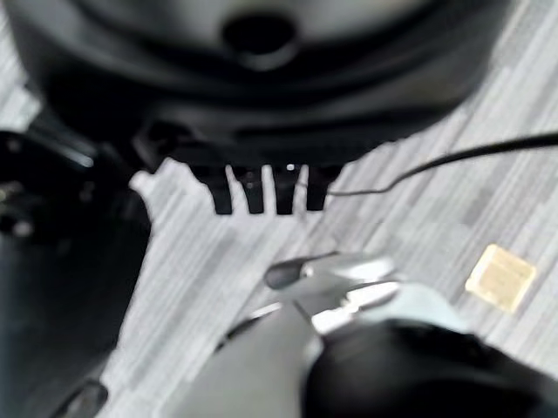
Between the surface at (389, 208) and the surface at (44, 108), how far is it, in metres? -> 0.656 m
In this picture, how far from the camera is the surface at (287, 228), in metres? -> 0.627 m
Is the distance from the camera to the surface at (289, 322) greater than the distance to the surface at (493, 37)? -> yep
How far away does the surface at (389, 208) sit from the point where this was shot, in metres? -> 0.631 m
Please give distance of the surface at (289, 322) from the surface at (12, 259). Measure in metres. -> 0.111 m
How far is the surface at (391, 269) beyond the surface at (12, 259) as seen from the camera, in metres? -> 0.084 m
